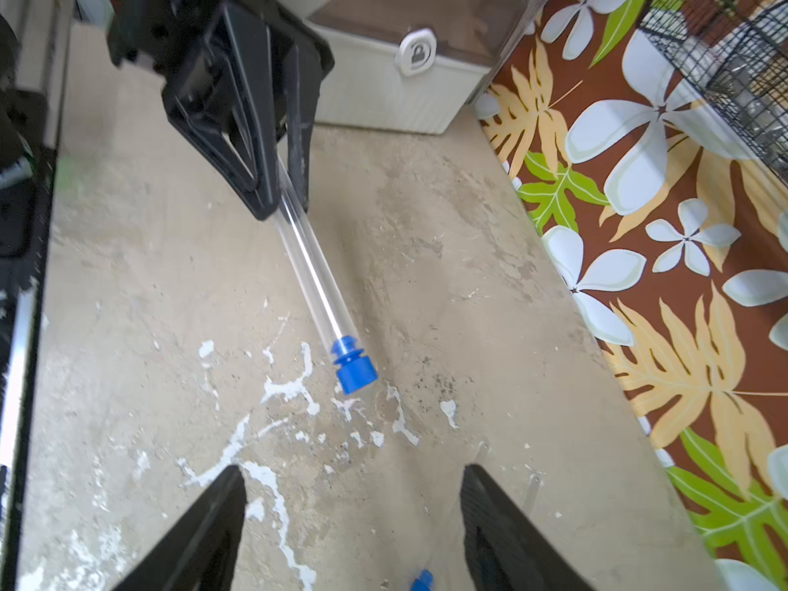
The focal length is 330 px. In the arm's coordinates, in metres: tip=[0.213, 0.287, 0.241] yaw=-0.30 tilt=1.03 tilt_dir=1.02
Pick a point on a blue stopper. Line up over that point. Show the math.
Blue stopper: pixel (355, 372)
Spot straight below the gripper: (249, 491)
Error right in the picture: about 0.008 m
Error up in the picture: about 0.036 m
Picture right, in the arm's axes = (cos(yaw), sin(yaw)) = (cos(-0.30), sin(-0.30)) = (0.955, -0.296)
Picture up, in the arm's axes = (-sin(yaw), cos(yaw)) = (0.296, 0.955)
Move = error right * picture right + error up * picture up = 0.008 * (0.955, -0.296) + 0.036 * (0.296, 0.955) = (0.018, 0.032) m
New position = tip + move = (0.213, 0.287) + (0.018, 0.032) = (0.231, 0.319) m
Distance to move = sqrt(0.018^2 + 0.032^2) = 0.037 m
Lined up before the move (within 0.02 m)? 0.037 >= 0.02, so no
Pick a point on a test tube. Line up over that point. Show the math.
Test tube: pixel (319, 286)
Spot straight below the gripper: (249, 491)
Error right in the picture: about -0.008 m (as if seen from straight overhead; perspective puts the point's pixel right of the landing spot)
Error up in the picture: about 0.070 m
Picture right, in the arm's axes = (cos(yaw), sin(yaw)) = (cos(-0.30), sin(-0.30)) = (0.955, -0.296)
Picture up, in the arm's axes = (-sin(yaw), cos(yaw)) = (0.296, 0.955)
Move = error right * picture right + error up * picture up = -0.008 * (0.955, -0.296) + 0.070 * (0.296, 0.955) = (0.013, 0.069) m
New position = tip + move = (0.213, 0.287) + (0.013, 0.069) = (0.226, 0.356) m
Distance to move = sqrt(0.013^2 + 0.069^2) = 0.070 m
Lined up before the move (within 0.02 m)? 0.070 >= 0.02, so no
